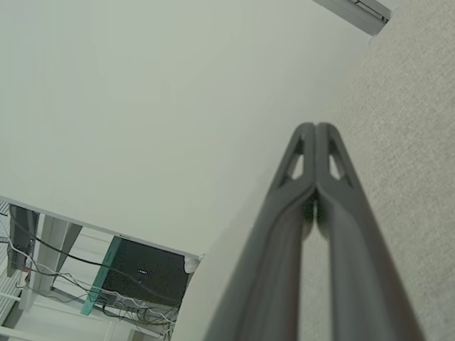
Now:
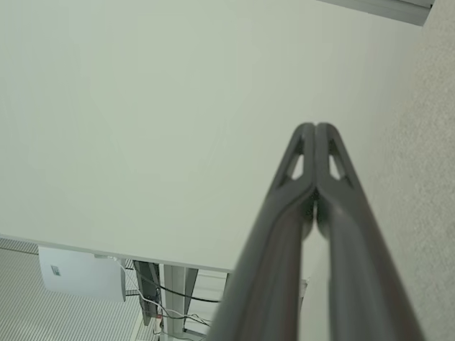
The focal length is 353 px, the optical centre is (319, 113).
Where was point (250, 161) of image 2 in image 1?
[169, 125]
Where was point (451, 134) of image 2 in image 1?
[383, 138]
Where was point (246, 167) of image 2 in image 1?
[163, 131]
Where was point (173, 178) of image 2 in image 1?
[77, 124]
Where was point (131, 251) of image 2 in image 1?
[8, 194]
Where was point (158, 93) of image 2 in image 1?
[84, 29]
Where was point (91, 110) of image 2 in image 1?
out of view
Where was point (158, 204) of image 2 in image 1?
[52, 149]
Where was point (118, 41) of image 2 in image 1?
out of view
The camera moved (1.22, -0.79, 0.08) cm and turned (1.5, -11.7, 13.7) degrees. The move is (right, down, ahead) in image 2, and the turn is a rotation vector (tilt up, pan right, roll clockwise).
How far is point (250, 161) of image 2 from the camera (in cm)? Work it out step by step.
Match in image 1: (169, 125)
Lens distortion: small
With the camera's turn undone = (169, 125) rotated by (-1.5, 11.7, -13.7) degrees = (255, 158)
Parallax in x = 255 − 250 = 5 px, too small to triangulate
Depth ≈ 90.9 cm
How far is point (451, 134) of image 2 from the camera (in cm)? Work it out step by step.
Match in image 1: (383, 138)
Lens distortion: small
With the camera's turn undone = (383, 138) rotated by (-1.5, 11.7, -13.7) degrees = (467, 123)
Parallax in x = 467 − 451 = 16 px
Pixels from centre = 467 − 319 = 148 px
Depth = (focal length × move right − pixels from centre × move ahead) ÷ parallax = (353 × 1.22 − 148 × 0.08) ÷ 16 = (430.66 − 11.84) ÷ 16 = 418.82 ÷ 16 = 26.2 cm
